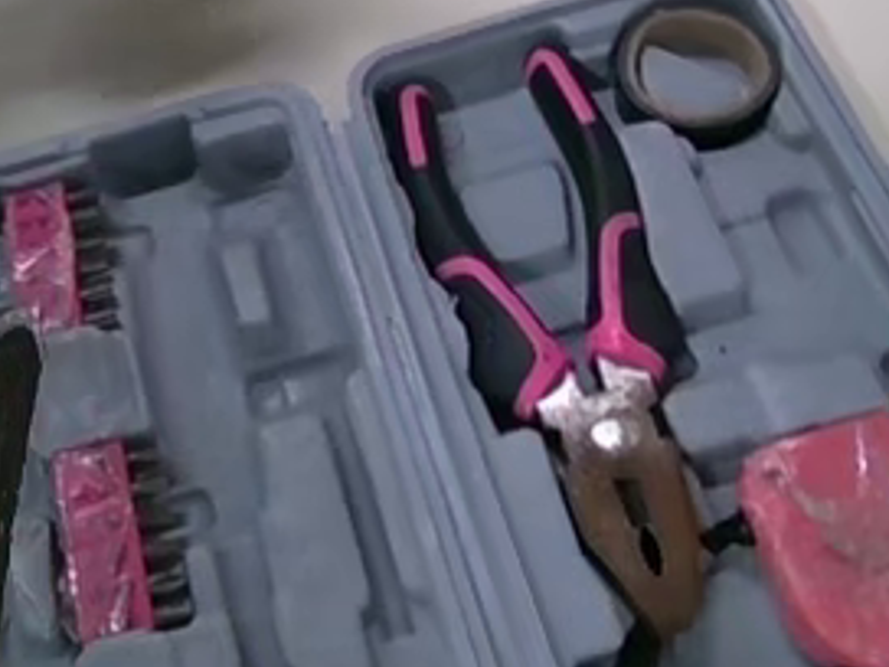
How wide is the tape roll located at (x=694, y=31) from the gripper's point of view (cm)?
I'd estimate 4.4 centimetres.
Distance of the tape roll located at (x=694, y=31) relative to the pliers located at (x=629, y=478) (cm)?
Close to 13.1 centimetres.
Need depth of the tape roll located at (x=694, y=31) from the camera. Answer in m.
About 0.345 metres.
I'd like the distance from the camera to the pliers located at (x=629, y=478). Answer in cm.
Roughly 28.1 centimetres from the viewpoint.
